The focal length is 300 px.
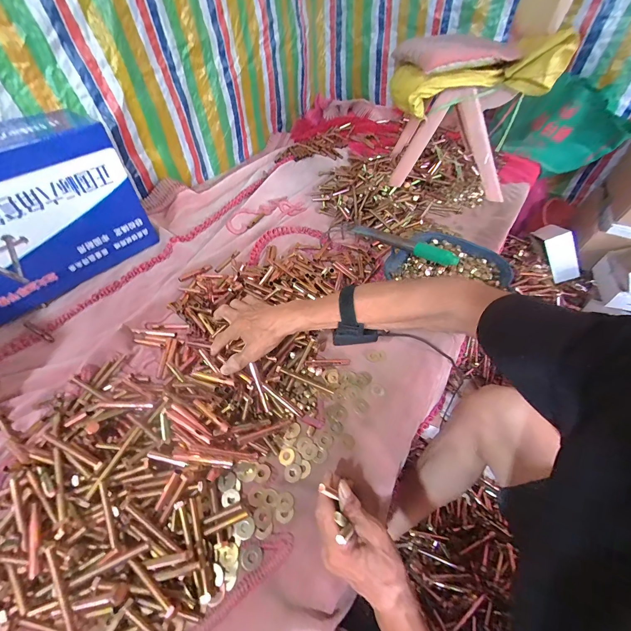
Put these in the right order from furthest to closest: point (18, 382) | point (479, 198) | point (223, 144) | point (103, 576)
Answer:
point (223, 144) > point (479, 198) > point (18, 382) > point (103, 576)

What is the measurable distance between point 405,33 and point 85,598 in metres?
1.64

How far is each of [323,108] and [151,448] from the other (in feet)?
4.90

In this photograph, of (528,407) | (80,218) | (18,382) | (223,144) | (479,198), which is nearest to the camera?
(528,407)

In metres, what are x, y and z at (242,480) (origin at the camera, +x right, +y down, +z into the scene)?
(-0.104, 0.235, 0.422)

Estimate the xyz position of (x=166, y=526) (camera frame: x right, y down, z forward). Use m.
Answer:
(-0.194, 0.274, 0.385)

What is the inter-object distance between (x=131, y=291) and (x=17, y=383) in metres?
0.26

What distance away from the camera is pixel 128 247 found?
0.76 m

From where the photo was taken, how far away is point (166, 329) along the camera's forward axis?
0.62m

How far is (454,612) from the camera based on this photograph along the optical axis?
0.55m

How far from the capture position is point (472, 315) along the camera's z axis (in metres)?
0.34

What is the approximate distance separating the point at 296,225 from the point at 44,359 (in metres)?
0.65

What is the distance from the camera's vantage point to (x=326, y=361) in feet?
1.77

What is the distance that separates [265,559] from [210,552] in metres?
0.07

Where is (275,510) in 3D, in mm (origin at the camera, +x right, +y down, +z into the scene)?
(-54, 263, 400)

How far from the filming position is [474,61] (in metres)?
0.69

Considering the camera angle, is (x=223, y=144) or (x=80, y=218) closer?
(x=80, y=218)

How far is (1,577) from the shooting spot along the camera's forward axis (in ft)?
1.13

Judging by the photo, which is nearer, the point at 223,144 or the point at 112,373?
the point at 112,373

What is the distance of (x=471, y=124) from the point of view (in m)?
0.87

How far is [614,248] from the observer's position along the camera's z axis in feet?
3.23

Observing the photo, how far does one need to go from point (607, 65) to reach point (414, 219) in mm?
878

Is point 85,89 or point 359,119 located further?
point 359,119
